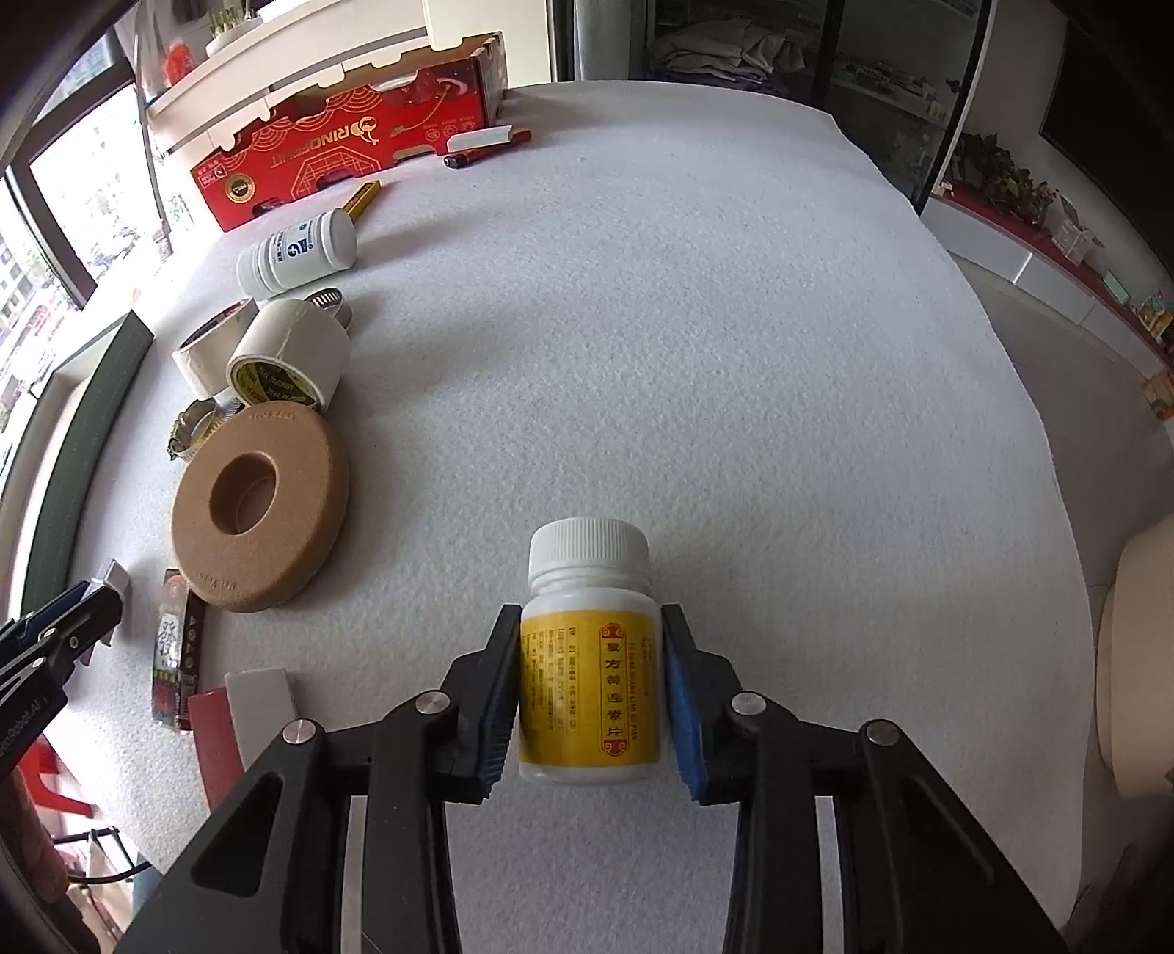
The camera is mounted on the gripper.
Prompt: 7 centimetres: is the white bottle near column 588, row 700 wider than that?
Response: No.

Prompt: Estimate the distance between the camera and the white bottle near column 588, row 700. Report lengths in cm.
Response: 8.5

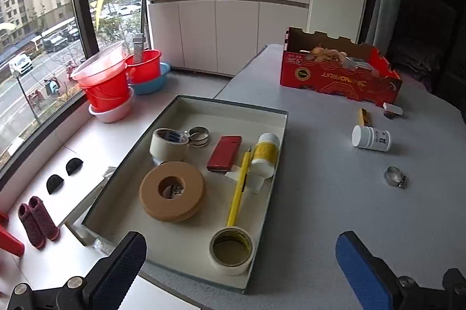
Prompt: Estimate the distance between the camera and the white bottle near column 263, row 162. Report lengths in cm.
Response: 28.8

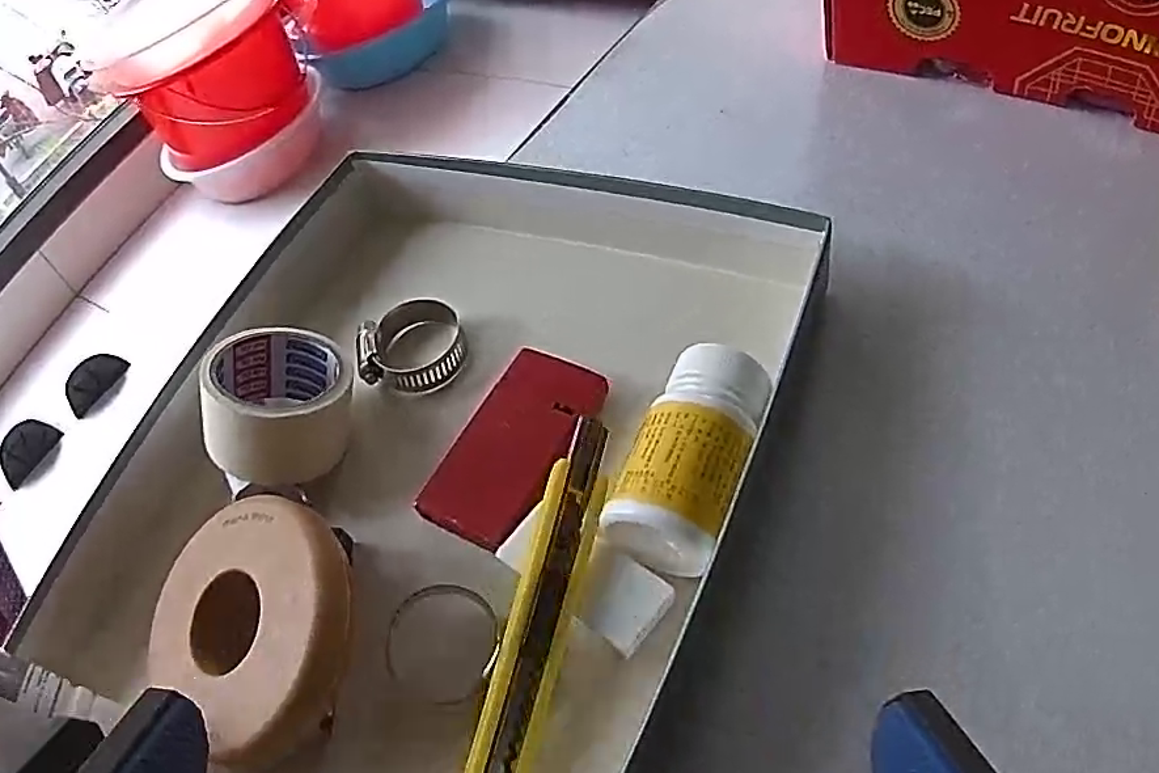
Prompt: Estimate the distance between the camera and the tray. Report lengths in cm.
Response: 29.8

